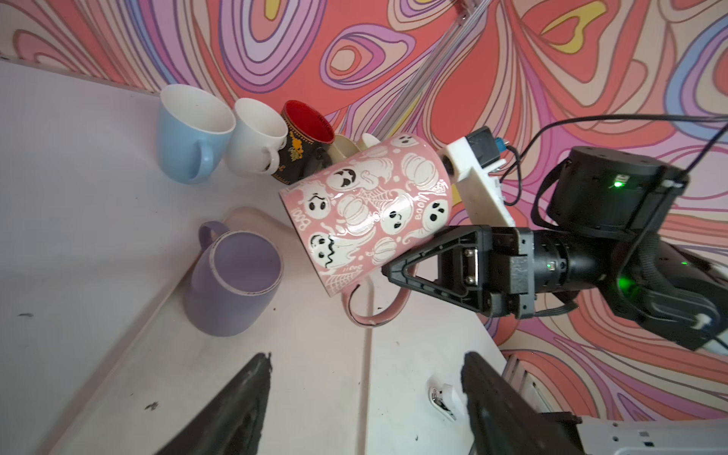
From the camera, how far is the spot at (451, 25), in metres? 0.699 m
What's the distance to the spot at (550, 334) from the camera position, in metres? 0.613 m
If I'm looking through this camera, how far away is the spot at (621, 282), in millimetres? 218 mm
